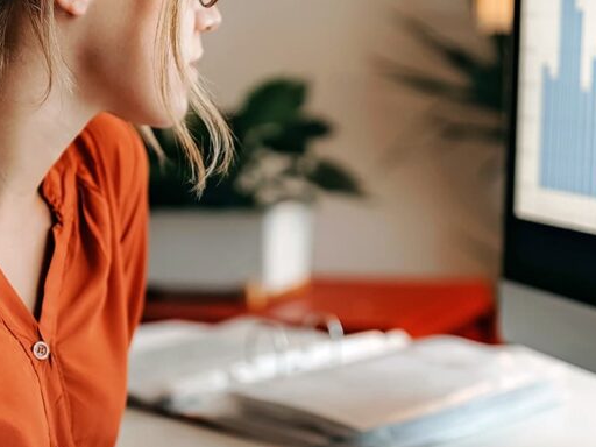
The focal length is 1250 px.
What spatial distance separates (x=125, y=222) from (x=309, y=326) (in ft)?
2.38

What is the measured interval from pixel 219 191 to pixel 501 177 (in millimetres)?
823

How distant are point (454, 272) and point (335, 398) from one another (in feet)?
4.80

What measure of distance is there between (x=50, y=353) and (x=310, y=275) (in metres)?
1.56

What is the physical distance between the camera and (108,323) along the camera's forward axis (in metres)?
1.04

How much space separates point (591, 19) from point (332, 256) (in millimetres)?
1616

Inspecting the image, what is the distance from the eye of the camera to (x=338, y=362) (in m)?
1.43

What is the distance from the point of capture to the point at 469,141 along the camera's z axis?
2580 mm

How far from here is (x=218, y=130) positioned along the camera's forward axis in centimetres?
120

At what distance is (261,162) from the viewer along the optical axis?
209 cm

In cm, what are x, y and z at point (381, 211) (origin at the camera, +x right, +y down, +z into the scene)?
(18, -3, 264)

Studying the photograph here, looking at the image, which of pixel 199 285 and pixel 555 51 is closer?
pixel 555 51

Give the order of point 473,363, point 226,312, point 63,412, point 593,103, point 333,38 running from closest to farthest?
1. point 63,412
2. point 593,103
3. point 473,363
4. point 226,312
5. point 333,38

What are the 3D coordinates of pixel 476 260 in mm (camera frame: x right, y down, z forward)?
(378, 78, 2638)

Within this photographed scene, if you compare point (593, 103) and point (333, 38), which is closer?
point (593, 103)

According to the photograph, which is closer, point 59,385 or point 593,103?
point 59,385

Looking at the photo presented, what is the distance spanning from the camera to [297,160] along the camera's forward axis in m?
2.12

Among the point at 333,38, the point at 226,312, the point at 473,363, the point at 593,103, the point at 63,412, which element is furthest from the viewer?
the point at 333,38

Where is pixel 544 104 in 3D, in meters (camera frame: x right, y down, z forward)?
(0.24, -0.11, 1.21)

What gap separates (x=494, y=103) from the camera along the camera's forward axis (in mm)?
2399

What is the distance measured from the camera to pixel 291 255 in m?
2.16

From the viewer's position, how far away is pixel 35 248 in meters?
1.00

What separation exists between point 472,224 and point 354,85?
381 mm
